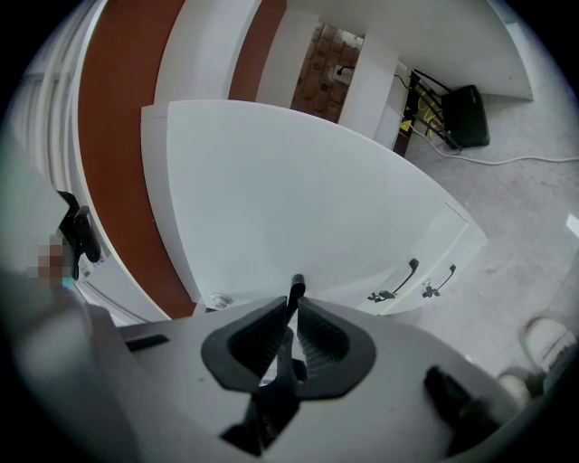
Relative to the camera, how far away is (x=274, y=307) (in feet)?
0.286

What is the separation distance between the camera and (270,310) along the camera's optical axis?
8.3 cm

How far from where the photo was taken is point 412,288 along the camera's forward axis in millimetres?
218

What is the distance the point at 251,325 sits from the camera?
6.5 centimetres

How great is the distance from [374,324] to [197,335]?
0.090 meters

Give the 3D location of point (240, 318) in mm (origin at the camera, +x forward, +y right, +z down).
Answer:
(69, -30, 52)

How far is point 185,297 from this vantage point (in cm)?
21.0

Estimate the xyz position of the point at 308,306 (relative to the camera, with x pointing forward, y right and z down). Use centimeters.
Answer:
(8.8, 1.2, 5.3)

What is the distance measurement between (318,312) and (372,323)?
0.033 m

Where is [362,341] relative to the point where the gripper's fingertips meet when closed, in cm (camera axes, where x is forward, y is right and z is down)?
(-5.8, 4.0, -0.2)

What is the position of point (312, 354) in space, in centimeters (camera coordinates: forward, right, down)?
(7.7, 1.5, 8.9)

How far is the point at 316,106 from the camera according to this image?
1.589ft

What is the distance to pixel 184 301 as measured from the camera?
0.207 metres

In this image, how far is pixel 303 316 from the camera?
0.299 ft

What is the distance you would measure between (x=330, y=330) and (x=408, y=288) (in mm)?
268

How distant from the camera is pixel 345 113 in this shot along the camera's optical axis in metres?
0.391

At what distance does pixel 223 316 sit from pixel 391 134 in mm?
855

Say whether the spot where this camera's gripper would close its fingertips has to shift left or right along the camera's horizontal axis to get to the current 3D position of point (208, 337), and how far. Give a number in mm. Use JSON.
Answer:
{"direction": "left", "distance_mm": 31}

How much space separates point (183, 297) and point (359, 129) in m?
0.727

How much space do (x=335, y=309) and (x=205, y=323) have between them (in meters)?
0.079
